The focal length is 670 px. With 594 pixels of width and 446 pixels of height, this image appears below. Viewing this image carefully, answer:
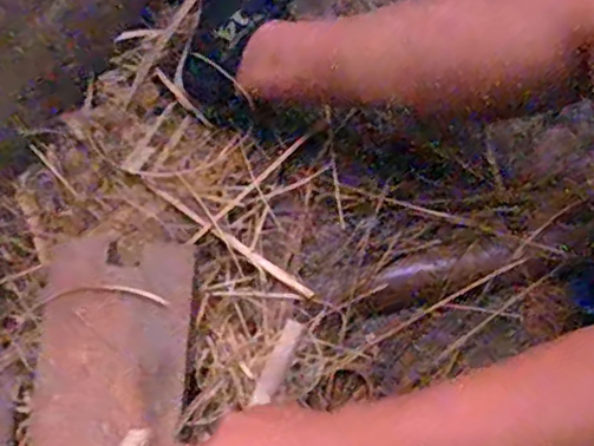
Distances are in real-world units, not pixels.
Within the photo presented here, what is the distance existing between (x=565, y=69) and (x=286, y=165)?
0.308 metres

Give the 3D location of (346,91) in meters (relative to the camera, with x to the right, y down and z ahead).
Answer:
(0.054, -0.143, 0.725)

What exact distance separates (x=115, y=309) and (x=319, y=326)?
7.85 inches

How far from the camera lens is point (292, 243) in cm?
73.5

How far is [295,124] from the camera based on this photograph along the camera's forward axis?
73.2 centimetres

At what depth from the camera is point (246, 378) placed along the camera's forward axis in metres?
0.704

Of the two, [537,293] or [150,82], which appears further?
[150,82]

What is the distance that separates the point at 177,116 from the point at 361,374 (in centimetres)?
34.9

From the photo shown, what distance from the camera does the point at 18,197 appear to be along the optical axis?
76.6cm

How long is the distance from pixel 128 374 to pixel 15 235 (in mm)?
234

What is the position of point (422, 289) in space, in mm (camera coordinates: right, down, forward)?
(134, 71, 718)

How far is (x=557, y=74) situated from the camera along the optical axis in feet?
2.112

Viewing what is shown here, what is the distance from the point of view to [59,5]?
2.344ft

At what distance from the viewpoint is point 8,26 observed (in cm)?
70.2

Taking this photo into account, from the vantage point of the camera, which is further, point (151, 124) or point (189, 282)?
point (151, 124)

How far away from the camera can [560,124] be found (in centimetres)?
66.4

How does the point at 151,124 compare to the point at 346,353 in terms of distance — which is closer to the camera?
the point at 346,353

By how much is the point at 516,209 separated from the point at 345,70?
9.35 inches

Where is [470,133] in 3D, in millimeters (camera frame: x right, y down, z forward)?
(186, -95, 705)

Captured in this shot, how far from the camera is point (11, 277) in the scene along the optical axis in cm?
76.3

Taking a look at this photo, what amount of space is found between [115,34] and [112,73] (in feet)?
0.142
